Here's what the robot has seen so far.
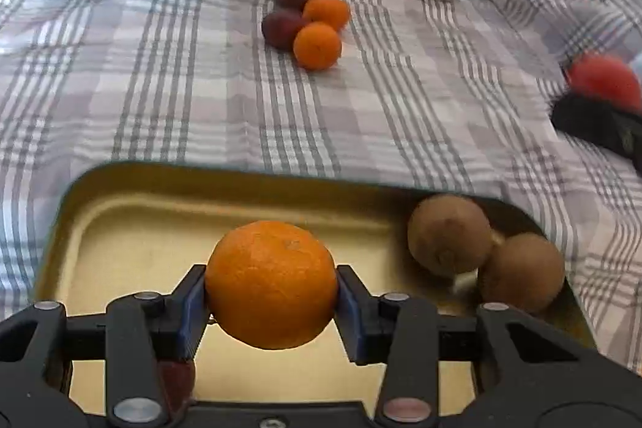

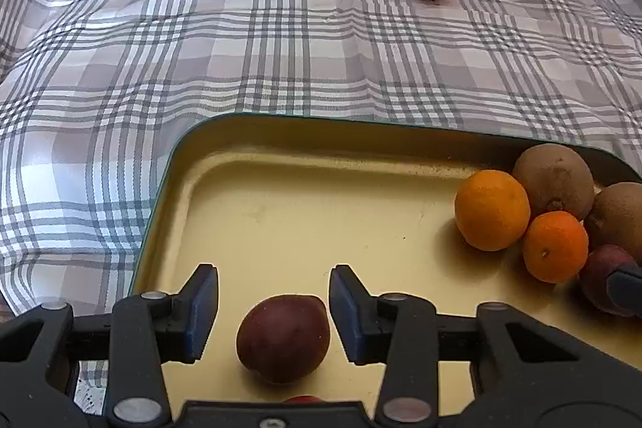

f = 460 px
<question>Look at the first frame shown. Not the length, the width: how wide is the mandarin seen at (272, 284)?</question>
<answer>3.8 cm</answer>
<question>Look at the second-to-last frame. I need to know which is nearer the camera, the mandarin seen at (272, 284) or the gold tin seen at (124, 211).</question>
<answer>the mandarin</answer>
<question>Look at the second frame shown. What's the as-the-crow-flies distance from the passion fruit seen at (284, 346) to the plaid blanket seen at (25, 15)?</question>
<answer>40.6 cm</answer>
